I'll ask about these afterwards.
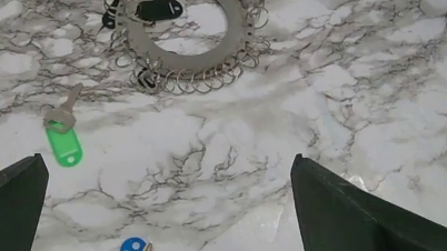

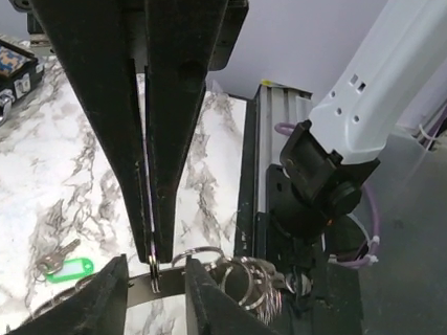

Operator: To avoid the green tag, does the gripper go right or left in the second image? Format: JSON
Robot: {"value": "right"}
